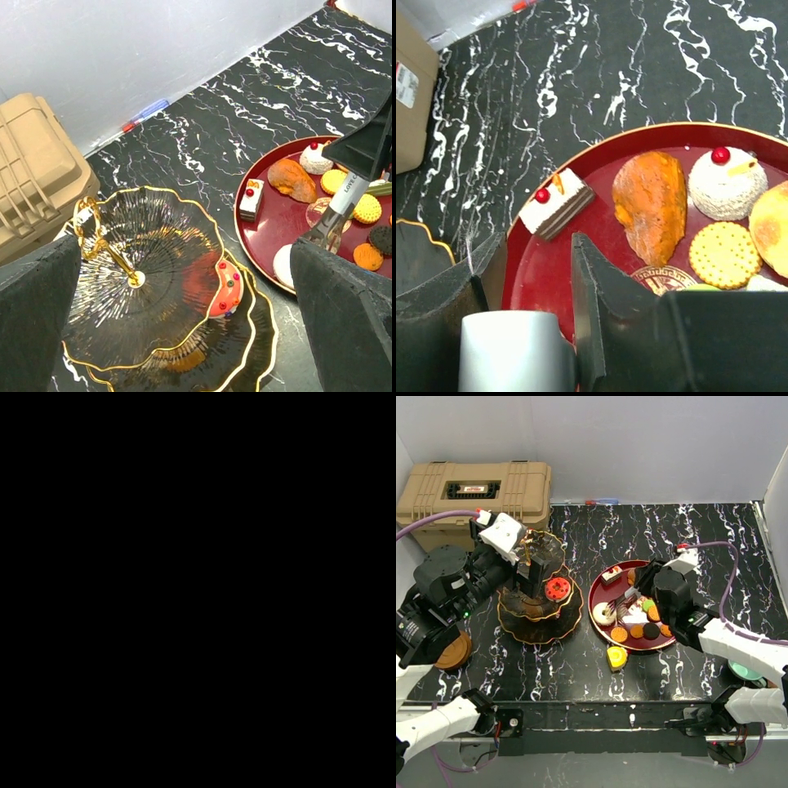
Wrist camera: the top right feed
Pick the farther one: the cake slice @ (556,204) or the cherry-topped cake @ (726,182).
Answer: The cake slice is deeper.
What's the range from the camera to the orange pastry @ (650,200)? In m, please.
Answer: Looks like 0.281 metres.
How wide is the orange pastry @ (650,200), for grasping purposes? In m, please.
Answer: I'd estimate 0.059 metres.
